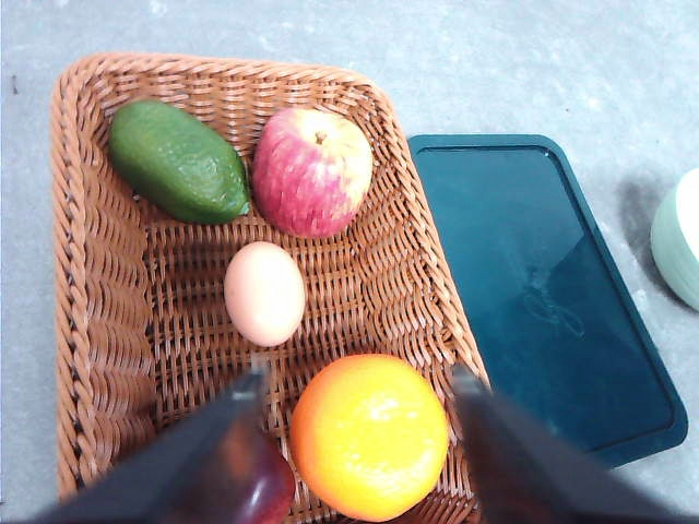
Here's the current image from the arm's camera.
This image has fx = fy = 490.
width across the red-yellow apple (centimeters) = 7
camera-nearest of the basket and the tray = basket
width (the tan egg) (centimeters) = 4
